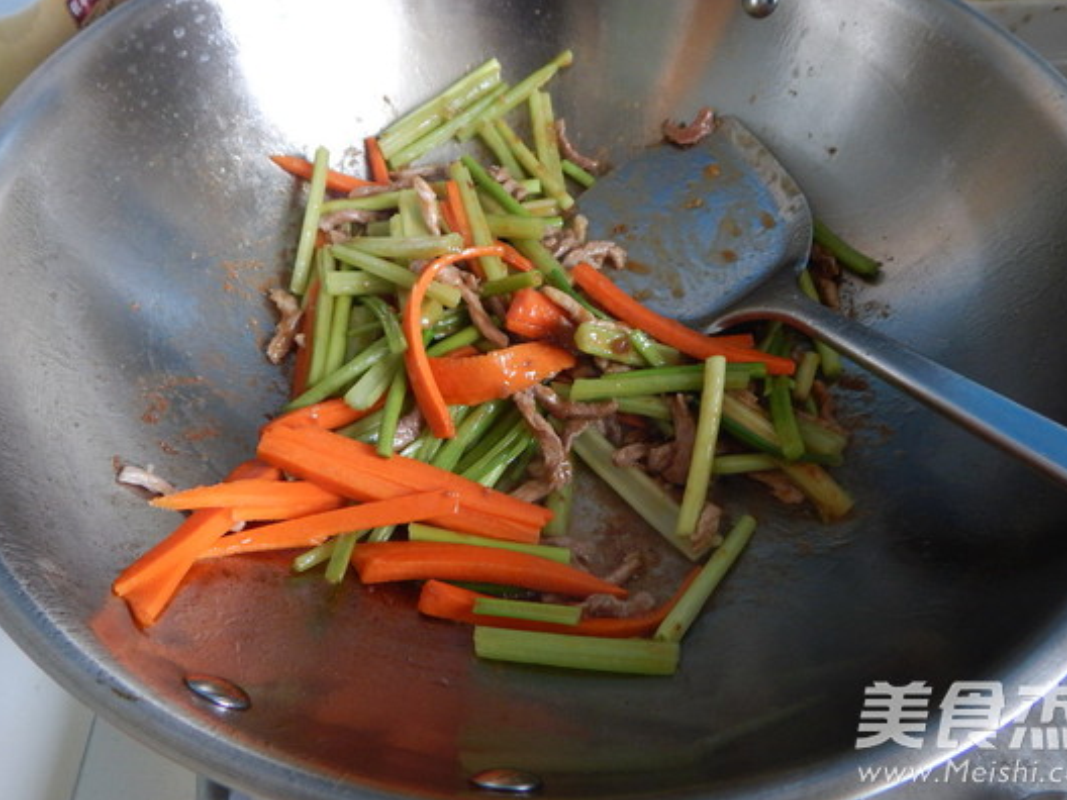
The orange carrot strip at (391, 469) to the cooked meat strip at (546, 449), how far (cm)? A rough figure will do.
Just about 4 cm.
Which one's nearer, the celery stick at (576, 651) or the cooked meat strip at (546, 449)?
The celery stick is closer.
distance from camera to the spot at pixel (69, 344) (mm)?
It's about 236 mm away.
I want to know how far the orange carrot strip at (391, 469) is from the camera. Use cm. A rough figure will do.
It's 25 cm away.
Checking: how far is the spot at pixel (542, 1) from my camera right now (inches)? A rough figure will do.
Roughly 12 in.
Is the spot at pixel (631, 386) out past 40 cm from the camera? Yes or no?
No
